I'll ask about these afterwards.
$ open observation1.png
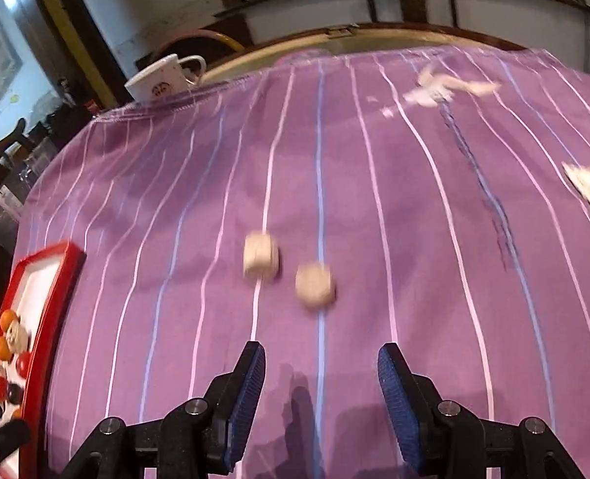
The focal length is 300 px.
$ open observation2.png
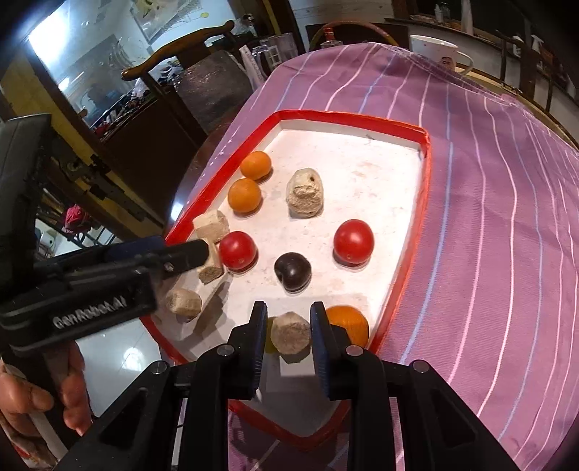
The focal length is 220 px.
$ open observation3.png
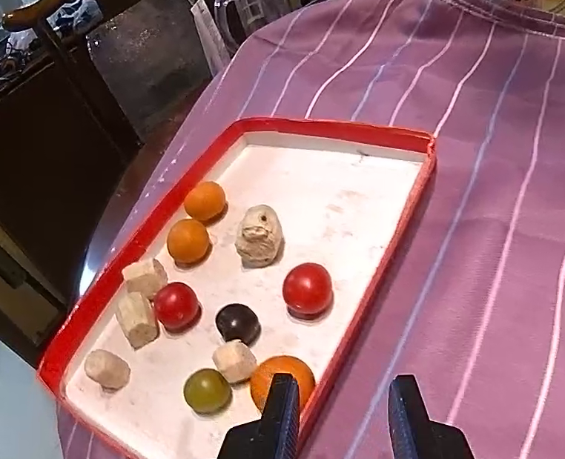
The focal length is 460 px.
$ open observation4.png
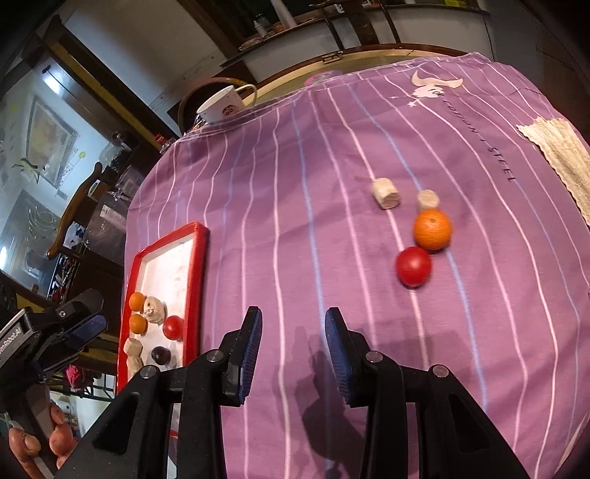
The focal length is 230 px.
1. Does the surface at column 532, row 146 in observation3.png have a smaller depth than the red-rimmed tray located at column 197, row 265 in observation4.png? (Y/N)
N.
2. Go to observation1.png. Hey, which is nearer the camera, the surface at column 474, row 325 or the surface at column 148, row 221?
The surface at column 474, row 325.
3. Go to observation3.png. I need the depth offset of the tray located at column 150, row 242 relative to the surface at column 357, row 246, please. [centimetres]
6.0 cm.
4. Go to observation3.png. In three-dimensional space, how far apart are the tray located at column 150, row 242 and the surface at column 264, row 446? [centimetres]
30.9 cm.
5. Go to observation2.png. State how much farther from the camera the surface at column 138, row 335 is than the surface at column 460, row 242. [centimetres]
96.1 cm.
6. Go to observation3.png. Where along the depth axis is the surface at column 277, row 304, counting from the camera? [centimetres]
30.2 cm.
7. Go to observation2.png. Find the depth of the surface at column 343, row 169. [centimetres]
21.5 cm.
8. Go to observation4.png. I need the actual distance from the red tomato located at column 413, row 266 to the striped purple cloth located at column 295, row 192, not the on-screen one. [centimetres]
17.4 cm.
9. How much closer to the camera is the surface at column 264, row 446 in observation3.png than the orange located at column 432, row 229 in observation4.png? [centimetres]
6.9 cm.
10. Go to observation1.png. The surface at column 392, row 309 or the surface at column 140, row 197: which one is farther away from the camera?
The surface at column 140, row 197.
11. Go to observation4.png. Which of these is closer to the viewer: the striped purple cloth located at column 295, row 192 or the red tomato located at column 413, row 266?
The red tomato.
